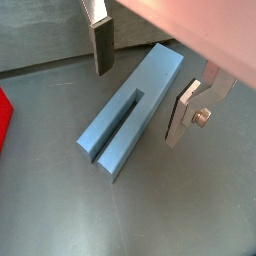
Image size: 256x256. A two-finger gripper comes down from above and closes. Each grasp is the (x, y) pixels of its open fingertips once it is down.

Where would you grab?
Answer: [[117, 86], [164, 118]]

